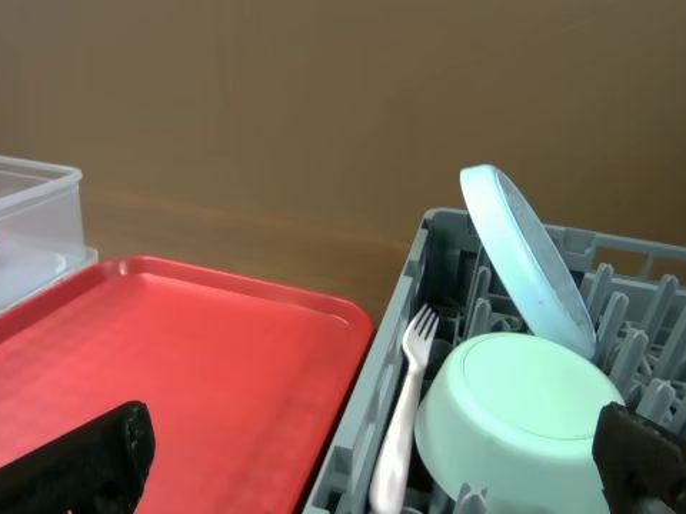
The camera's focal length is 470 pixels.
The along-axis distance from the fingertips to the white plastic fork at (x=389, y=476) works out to 10.3 centimeters.
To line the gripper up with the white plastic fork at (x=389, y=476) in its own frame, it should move 0.8 centimeters right and 13.7 centimeters down.
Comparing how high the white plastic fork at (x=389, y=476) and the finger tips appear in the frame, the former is lower.
